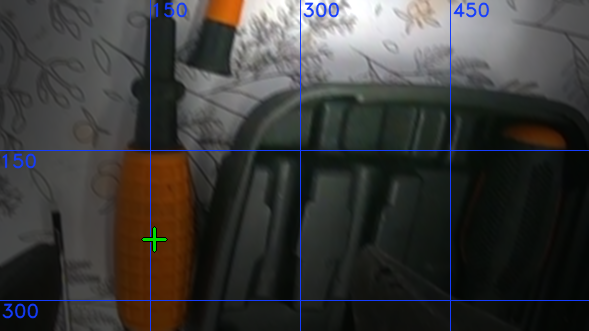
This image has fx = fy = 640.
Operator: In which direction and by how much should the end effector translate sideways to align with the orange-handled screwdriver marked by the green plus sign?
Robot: 0.017m to the left.
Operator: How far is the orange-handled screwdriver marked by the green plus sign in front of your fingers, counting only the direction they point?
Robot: 0.034m.
